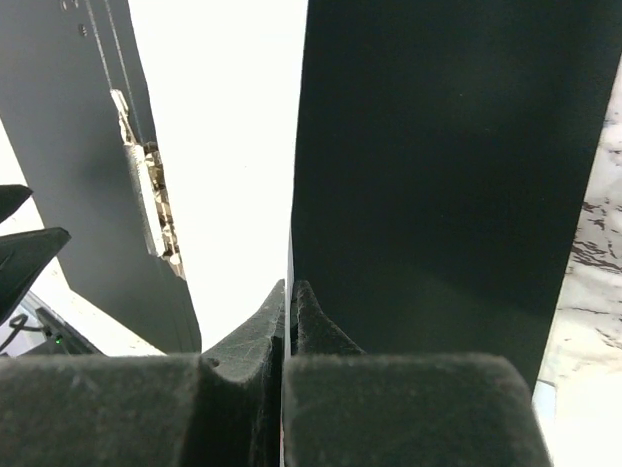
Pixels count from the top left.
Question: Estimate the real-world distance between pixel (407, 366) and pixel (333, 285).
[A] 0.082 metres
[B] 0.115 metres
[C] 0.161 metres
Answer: C

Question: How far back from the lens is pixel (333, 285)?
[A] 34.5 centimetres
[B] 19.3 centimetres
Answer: B

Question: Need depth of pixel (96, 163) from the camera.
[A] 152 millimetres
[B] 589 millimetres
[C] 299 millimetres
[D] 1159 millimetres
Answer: C

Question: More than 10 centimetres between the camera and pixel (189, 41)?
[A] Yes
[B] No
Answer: A

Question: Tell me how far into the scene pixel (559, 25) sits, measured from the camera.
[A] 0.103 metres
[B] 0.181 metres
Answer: A

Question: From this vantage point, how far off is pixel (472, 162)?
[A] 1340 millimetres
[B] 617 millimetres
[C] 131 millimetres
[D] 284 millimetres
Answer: C

